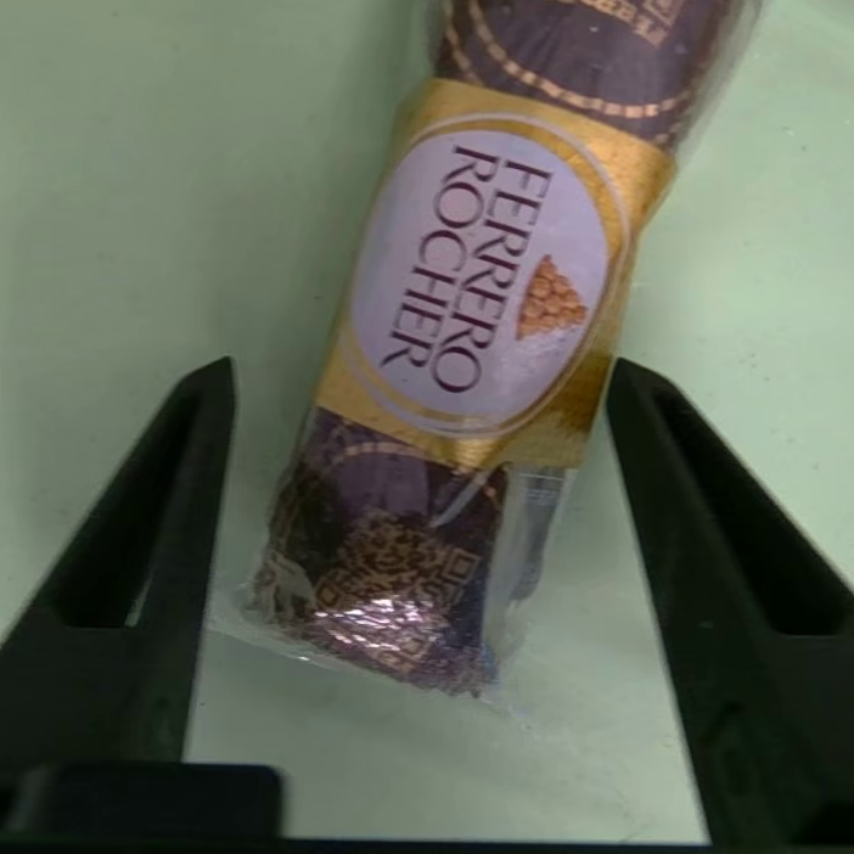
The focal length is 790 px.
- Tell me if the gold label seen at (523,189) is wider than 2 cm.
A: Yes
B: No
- A: Yes
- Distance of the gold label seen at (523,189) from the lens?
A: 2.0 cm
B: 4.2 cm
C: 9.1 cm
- C: 9.1 cm
